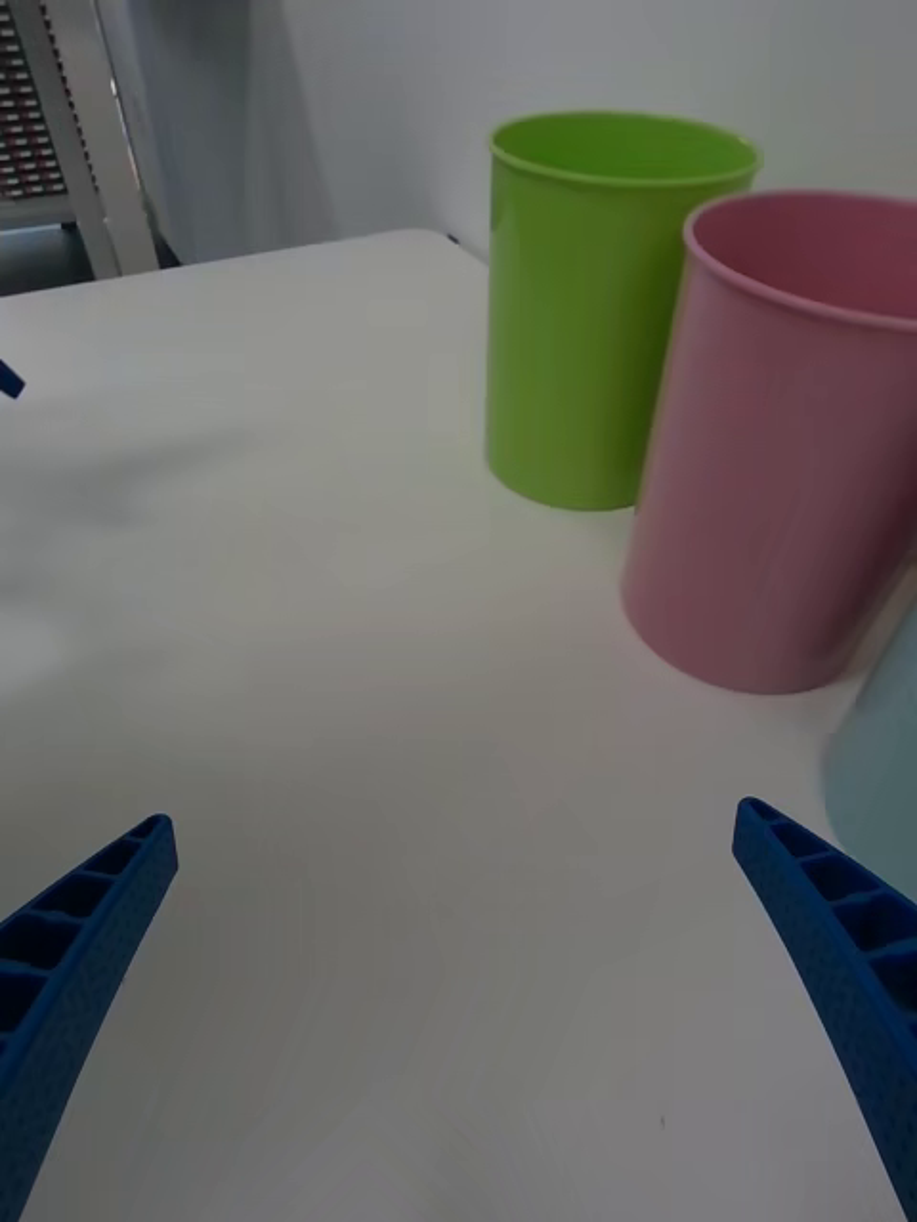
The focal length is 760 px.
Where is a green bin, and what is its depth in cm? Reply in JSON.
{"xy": [600, 316], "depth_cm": 44.5}
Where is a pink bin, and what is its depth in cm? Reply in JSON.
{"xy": [795, 449], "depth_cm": 32.0}
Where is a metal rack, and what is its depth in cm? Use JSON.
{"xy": [48, 113], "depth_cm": 207.7}
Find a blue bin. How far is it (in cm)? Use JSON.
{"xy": [887, 743], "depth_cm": 32.7}
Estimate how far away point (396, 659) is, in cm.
44.9
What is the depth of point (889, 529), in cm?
34.1
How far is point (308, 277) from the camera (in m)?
0.85
